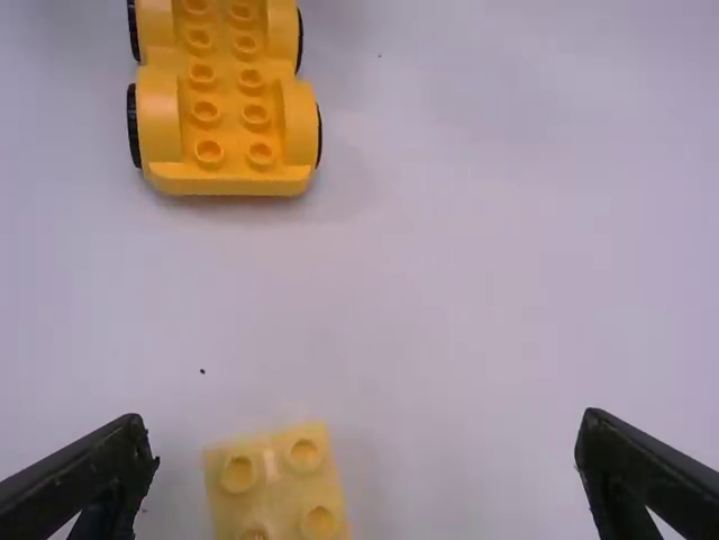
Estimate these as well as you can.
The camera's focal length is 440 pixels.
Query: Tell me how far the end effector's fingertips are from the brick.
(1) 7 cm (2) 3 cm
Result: 2
